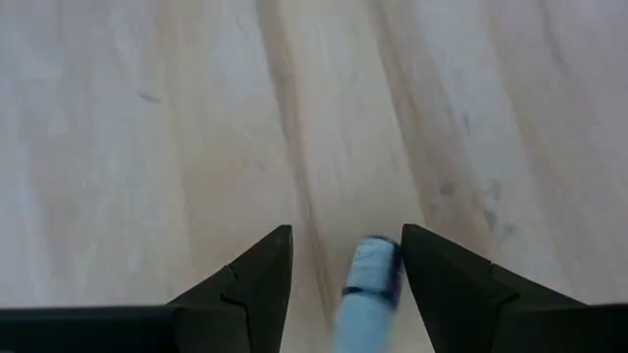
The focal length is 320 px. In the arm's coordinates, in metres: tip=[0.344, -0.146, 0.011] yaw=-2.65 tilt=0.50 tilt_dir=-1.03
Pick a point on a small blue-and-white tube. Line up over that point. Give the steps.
Small blue-and-white tube: at (368, 284)
Going straight down, the gripper lands at: (343, 234)
Offset right in the image ≈ 0.006 m
Offset up in the image ≈ -0.016 m
Image right, in the arm's axes = (cos(yaw), sin(yaw)) = (cos(-2.65), sin(-2.65)) = (-0.882, -0.472)
Image up, in the arm's axes = (-sin(yaw), cos(yaw)) = (0.472, -0.882)
Move = offset right · image right + offset up · image up = 0.006 · (-0.882, -0.472) + (-0.016) · (0.472, -0.882) = (-0.013, 0.011) m
Target = tip + move = (0.344, -0.146) + (-0.013, 0.011) = (0.331, -0.135) m
Distance to move = √((-0.013)² + 0.011²) = 0.017 m
Lined up before the move (within 0.02 m)? 0.017 < 0.02, so yes
